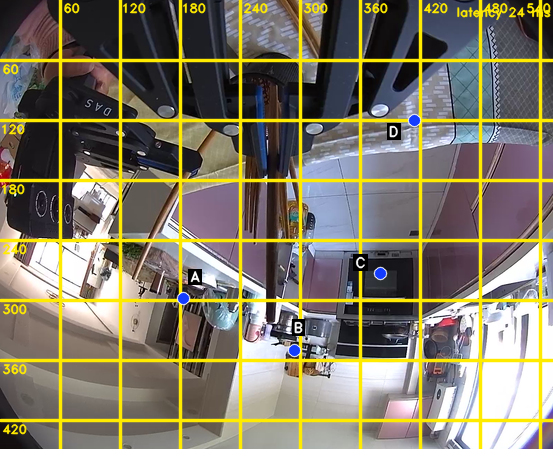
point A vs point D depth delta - 327 centimeters
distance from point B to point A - 224 centimeters
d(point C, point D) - 216 centimeters
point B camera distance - 243 centimeters
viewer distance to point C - 206 centimeters
